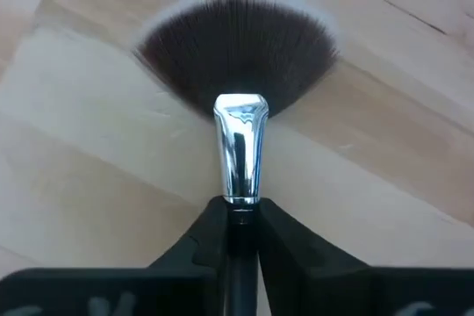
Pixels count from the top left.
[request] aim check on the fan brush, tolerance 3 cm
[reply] no
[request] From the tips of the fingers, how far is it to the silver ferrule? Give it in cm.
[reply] 2.9
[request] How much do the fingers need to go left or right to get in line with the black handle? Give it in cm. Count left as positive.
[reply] 0.3
